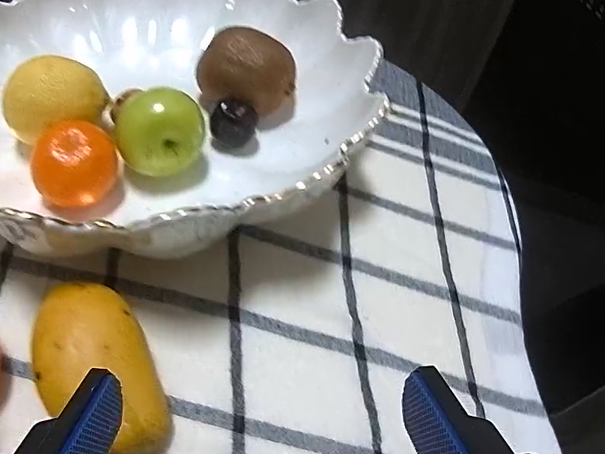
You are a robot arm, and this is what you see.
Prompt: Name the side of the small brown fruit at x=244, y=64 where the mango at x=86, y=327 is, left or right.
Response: left

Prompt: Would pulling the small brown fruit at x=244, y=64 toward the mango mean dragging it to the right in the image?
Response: no

